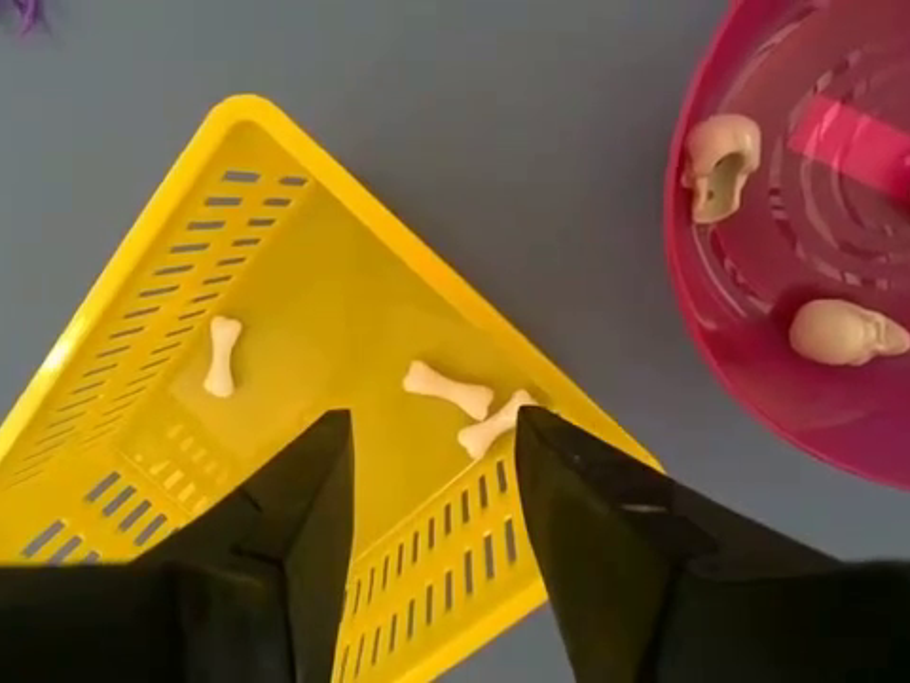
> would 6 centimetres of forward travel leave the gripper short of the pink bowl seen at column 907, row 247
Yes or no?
no
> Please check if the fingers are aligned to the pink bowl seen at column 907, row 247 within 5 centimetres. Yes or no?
no
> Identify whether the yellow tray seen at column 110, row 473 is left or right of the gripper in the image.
To line up with the yellow tray seen at column 110, row 473, the gripper must shift left.
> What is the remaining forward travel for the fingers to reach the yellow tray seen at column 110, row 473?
The along-axis distance from the fingertips to the yellow tray seen at column 110, row 473 works out to 3.1 inches.
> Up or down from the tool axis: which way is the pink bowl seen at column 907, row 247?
For pointing at the pink bowl seen at column 907, row 247, the required vertical shift in the gripper's frame is up.
